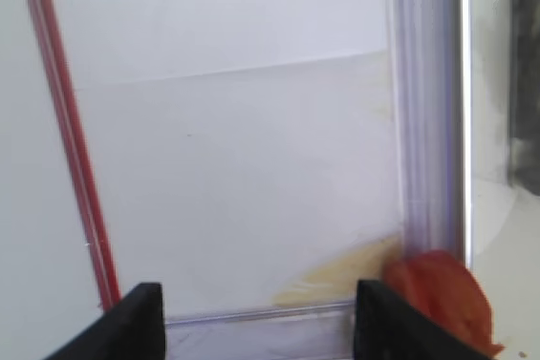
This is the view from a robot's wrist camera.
> Do I correct left or right to get aligned with the red strip located at (x=99, y=263)?
Left
> How far must I push the gripper forward so the fingertips line up with the red strip located at (x=99, y=263)?
About 12.0 cm
